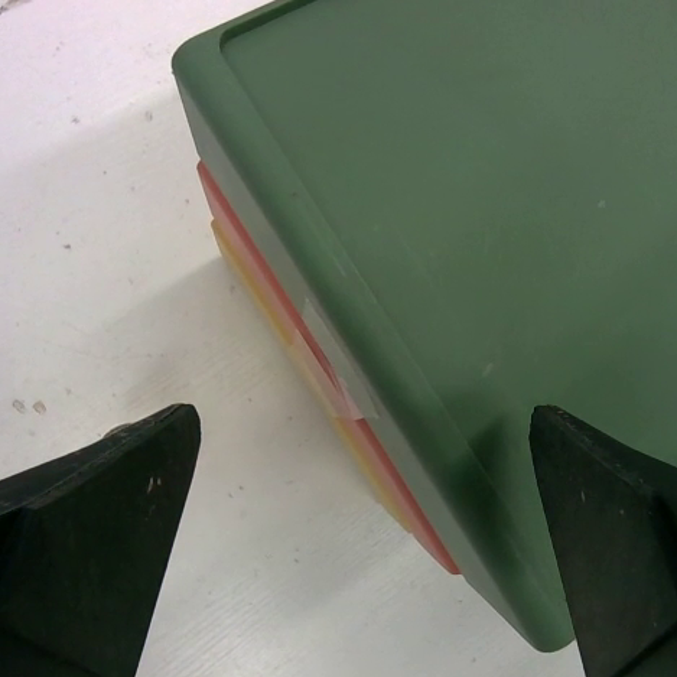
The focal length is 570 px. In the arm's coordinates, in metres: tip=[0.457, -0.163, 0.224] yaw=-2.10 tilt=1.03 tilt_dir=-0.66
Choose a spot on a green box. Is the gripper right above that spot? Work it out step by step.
Green box: pixel (572, 205)
Spot straight below the gripper: (303, 423)
Error right in the picture ~ 0.067 m
Error up in the picture ~ 0.064 m
Picture right, in the arm's axes = (cos(yaw), sin(yaw)) = (cos(-2.10), sin(-2.10)) = (-0.505, -0.863)
Picture up, in the arm's axes = (-sin(yaw), cos(yaw)) = (0.863, -0.505)
Move = error right * picture right + error up * picture up = 0.067 * (-0.505, -0.863) + 0.064 * (0.863, -0.505) = (0.021, -0.090) m
New position = tip + move = (0.457, -0.163) + (0.021, -0.090) = (0.478, -0.253) m
Length of the move = sqrt(0.021**2 + (-0.090)**2) = 0.092 m
Lined up (within 0.02 m)? 0.092 >= 0.02, so no
